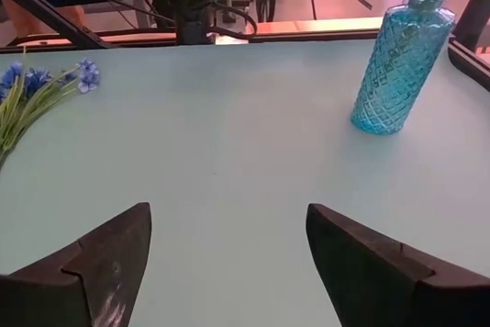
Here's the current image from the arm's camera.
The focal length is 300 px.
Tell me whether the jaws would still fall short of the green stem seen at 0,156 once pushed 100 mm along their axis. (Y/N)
Y

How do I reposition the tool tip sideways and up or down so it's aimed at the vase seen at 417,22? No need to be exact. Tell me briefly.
Slide 174 mm right and 83 mm up.

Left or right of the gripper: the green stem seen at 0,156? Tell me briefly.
Left, judging by the image.

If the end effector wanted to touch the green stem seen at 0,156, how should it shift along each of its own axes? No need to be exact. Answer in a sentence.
The gripper should go 236 mm left, 49 mm down and 214 mm forward.

